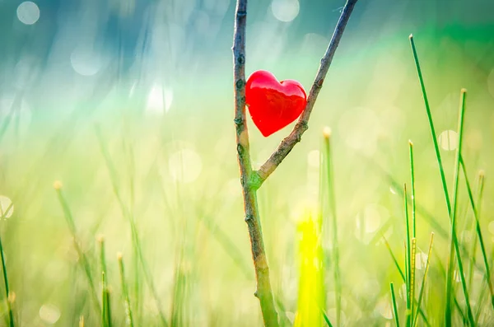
Say the depth of the red heart at (273, 101).
a: 42.1 centimeters
b: 27.8 centimeters
c: 12.1 centimeters
d: 18.4 centimeters
Answer: b: 27.8 centimeters
Say the depth of the thin stem at (445, 190).
a: 50.8 centimeters
b: 9.6 centimeters
c: 16.7 centimeters
d: 29.1 centimeters
Answer: d: 29.1 centimeters
Say the depth of the spot at pixel (290, 106).
a: 28.0 centimeters
b: 12.8 centimeters
Answer: a: 28.0 centimeters
Say the depth of the tall grass blade at (477, 224).
a: 29.7 centimeters
b: 100.7 centimeters
c: 54.7 centimeters
Answer: a: 29.7 centimeters
Say the depth of the spot at pixel (294, 108).
a: 19.4 centimeters
b: 28.1 centimeters
Answer: b: 28.1 centimeters
